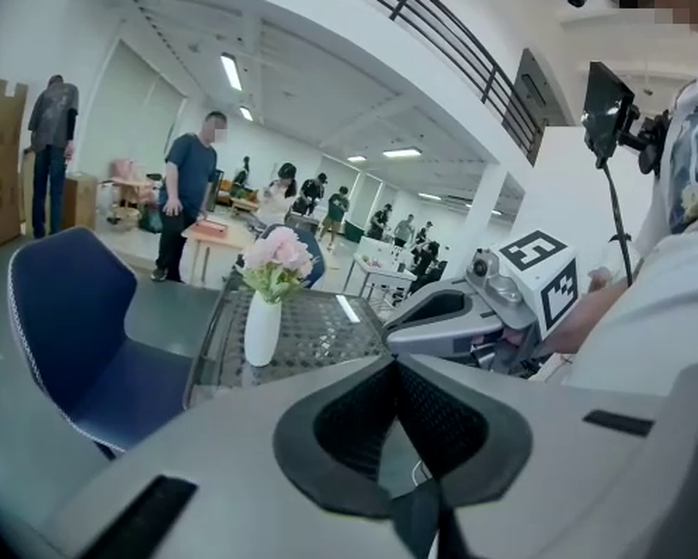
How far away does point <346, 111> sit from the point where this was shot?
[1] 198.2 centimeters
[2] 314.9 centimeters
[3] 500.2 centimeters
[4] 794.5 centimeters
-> [2] 314.9 centimeters
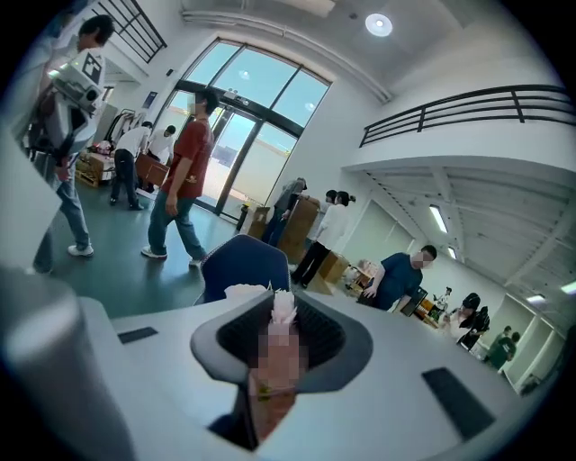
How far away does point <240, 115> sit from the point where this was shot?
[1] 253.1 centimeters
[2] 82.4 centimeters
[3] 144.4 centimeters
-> [1] 253.1 centimeters
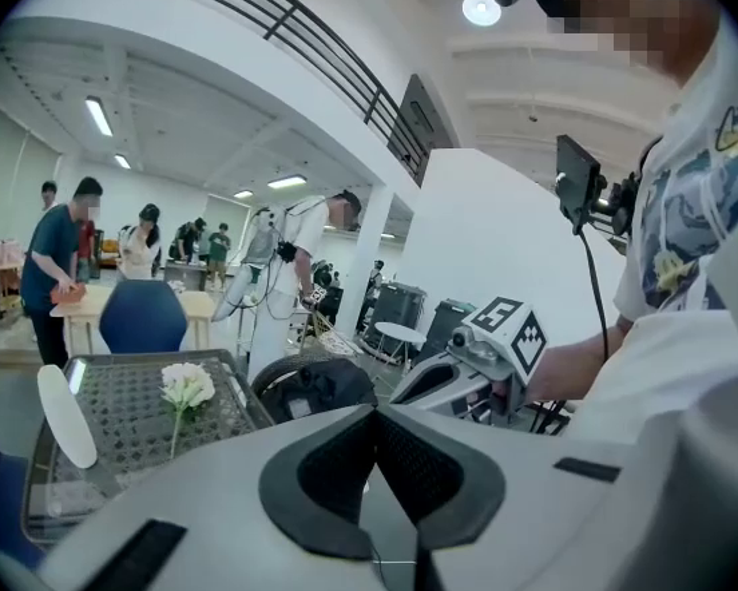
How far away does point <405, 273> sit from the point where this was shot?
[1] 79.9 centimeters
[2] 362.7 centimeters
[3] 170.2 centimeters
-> [2] 362.7 centimeters
